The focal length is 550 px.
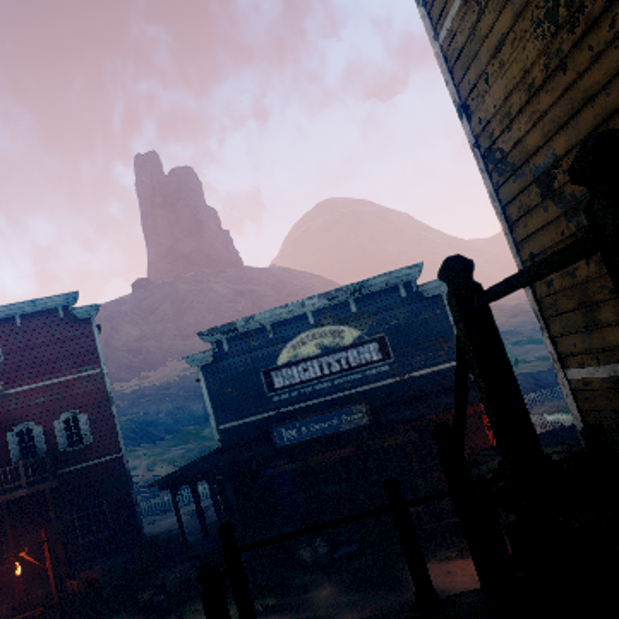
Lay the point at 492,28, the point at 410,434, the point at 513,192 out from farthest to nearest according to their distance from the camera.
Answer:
the point at 410,434
the point at 513,192
the point at 492,28

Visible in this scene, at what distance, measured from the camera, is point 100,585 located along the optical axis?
17.8 metres

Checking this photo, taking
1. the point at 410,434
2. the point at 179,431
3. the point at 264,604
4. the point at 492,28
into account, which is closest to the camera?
the point at 492,28

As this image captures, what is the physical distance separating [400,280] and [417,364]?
3.20 meters

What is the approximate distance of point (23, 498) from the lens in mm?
22151

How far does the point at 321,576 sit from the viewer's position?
55.8 feet

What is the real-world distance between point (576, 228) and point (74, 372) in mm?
23395

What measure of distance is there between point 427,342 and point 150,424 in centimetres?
4422

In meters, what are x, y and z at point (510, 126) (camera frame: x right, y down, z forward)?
(1.96, -1.82, 5.82)

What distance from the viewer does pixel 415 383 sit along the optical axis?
831 inches

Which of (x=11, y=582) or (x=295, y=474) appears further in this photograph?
(x=11, y=582)

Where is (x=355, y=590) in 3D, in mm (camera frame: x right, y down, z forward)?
(1193, 7720, 15316)

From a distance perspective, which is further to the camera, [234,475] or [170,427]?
[170,427]

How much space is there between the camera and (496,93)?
5850 millimetres

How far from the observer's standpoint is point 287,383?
71.0ft

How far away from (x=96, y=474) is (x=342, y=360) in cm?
1218

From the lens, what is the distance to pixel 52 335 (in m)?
24.2

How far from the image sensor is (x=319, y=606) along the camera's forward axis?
14793 millimetres

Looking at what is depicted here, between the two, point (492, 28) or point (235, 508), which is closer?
point (492, 28)

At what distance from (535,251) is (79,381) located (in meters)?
22.6

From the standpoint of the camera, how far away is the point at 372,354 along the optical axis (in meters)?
21.4

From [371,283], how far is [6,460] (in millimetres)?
17184

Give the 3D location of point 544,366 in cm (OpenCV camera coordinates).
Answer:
(1964, 492, 5017)
